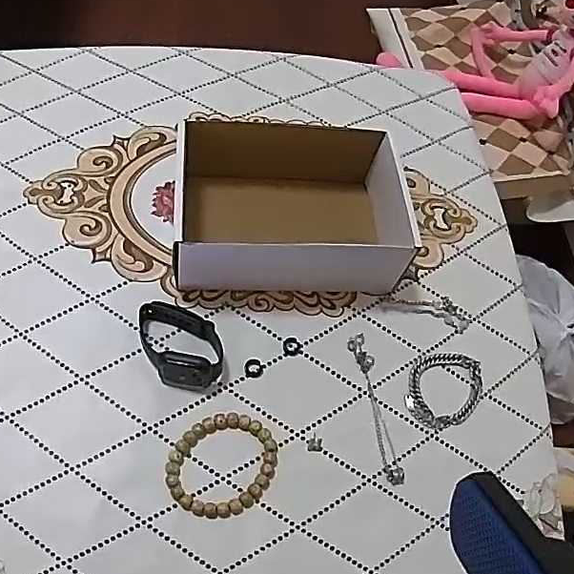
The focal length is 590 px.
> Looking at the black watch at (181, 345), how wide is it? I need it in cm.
6.0 cm
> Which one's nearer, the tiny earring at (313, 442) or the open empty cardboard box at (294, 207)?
the tiny earring
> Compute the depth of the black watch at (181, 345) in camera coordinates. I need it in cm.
44.2 cm
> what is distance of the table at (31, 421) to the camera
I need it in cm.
40.8 cm
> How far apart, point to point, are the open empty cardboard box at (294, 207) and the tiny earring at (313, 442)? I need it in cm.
20.8 cm
